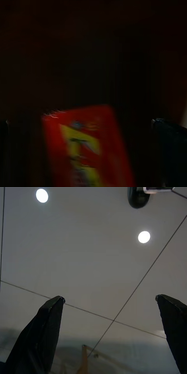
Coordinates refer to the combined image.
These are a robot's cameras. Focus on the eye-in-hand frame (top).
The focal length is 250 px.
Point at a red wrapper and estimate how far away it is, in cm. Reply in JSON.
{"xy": [93, 174], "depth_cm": 10.4}
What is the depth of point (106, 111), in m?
0.117
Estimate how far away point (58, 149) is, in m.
0.110
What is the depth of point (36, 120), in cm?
13.0
